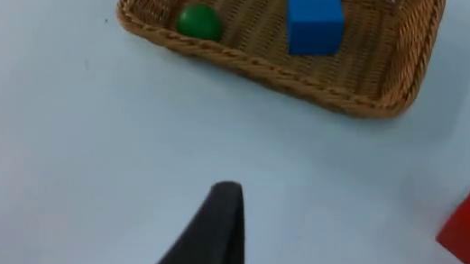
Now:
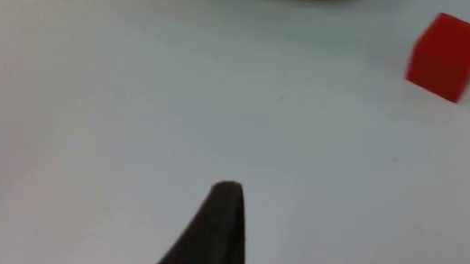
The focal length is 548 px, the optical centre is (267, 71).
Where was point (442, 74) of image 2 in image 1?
out of view
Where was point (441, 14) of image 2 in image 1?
out of view
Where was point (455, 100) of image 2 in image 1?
out of view
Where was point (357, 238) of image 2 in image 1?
out of view
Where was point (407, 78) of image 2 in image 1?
[437, 240]
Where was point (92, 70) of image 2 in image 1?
[99, 172]
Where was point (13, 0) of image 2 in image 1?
[26, 67]
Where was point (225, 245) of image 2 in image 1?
on the gripper
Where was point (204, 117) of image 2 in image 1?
hidden
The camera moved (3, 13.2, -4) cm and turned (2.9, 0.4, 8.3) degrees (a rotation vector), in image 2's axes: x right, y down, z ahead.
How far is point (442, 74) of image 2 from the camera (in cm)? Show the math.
Match in image 1: out of view, so can't triangulate
Depth ≈ 45.5 cm
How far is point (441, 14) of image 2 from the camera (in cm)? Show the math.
Match in image 1: out of view, so can't triangulate
Depth ≈ 47.2 cm
